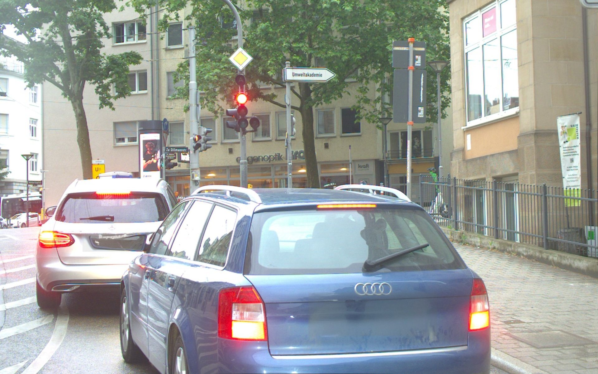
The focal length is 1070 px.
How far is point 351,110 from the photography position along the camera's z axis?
5787cm

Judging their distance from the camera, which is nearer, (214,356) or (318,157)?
(214,356)

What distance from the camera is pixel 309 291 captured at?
5368mm

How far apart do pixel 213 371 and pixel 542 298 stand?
288 inches

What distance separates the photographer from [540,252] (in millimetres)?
16215

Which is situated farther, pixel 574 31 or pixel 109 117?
pixel 109 117

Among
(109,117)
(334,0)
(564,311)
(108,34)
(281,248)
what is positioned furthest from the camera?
(109,117)

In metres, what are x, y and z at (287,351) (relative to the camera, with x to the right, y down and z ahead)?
(-0.05, 0.84, 5.34)

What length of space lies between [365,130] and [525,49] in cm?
4142

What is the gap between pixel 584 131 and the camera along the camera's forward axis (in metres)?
17.0

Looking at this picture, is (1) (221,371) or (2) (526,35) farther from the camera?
(2) (526,35)

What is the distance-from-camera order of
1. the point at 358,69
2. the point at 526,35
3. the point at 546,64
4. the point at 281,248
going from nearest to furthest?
the point at 281,248 < the point at 546,64 < the point at 526,35 < the point at 358,69

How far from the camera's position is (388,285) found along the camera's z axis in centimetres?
544

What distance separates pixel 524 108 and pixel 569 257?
4879 mm

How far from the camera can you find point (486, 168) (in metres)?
20.3

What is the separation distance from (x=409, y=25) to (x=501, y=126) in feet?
94.5

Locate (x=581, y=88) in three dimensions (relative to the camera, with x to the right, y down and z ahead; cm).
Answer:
(479, -158, 1797)

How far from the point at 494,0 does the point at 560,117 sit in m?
3.22

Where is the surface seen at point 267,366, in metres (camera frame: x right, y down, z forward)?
(-0.15, 0.91, 5.33)

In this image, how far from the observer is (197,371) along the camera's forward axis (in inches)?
226

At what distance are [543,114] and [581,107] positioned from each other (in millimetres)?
670

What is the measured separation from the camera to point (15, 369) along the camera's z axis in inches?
338

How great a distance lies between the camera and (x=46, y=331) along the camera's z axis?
10.6 meters
